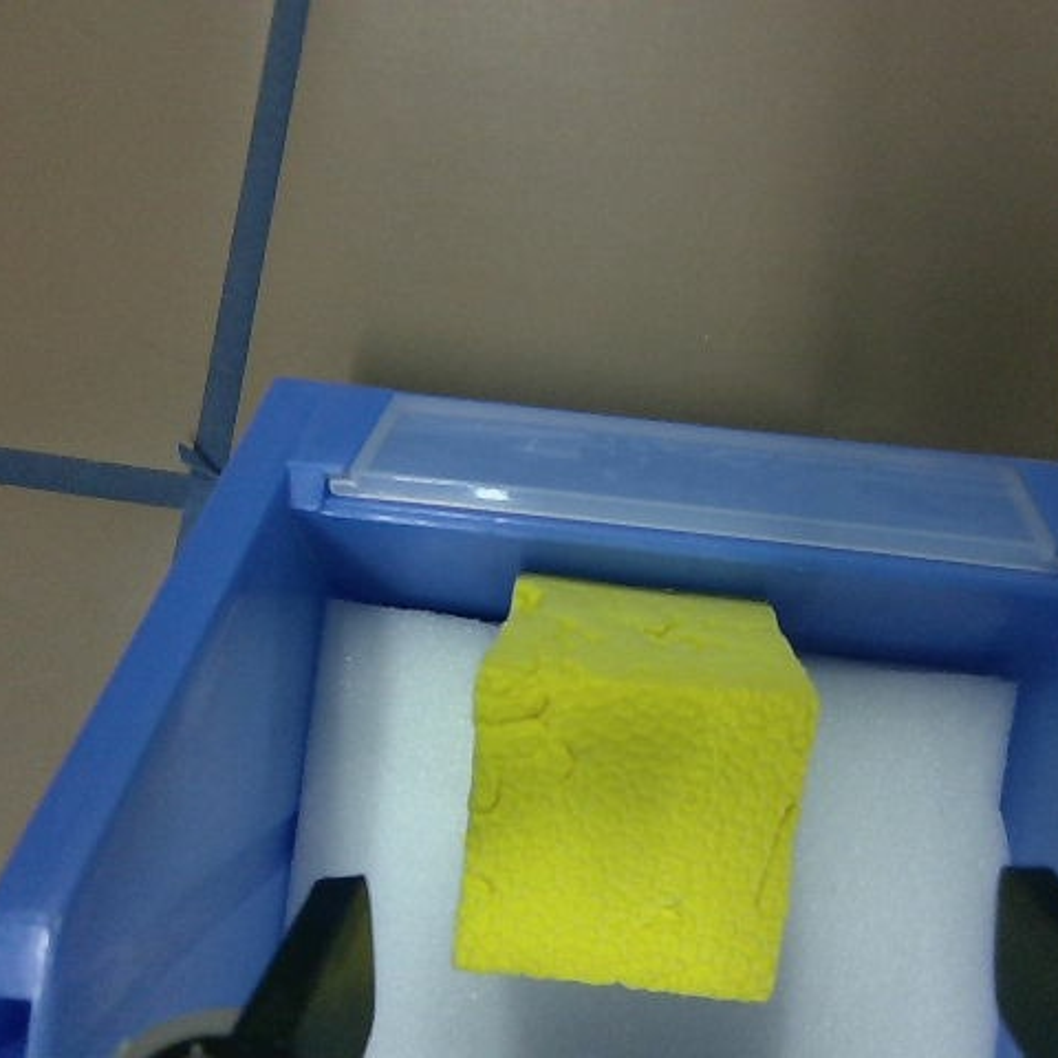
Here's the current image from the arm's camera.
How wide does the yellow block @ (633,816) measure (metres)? 0.057 m
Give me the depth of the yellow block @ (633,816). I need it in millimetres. 178 mm
